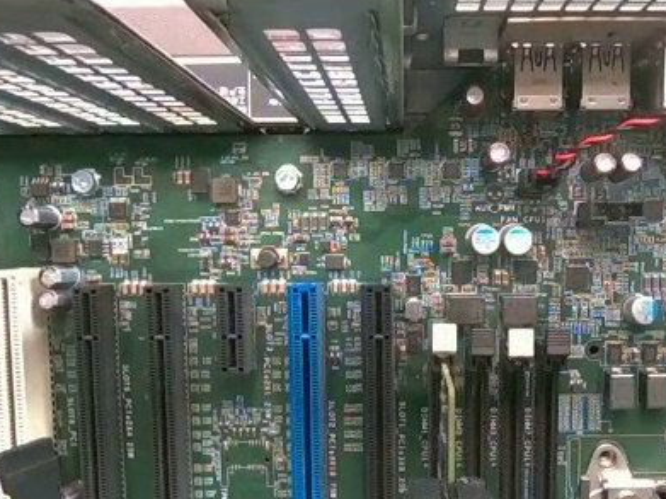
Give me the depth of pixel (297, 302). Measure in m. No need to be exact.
0.19 m
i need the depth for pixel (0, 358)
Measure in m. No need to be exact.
0.19 m
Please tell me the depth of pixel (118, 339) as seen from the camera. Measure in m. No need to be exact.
0.20 m
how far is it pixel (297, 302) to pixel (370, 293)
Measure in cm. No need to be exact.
2 cm
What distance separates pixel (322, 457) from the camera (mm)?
195 mm
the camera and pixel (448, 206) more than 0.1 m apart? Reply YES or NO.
YES
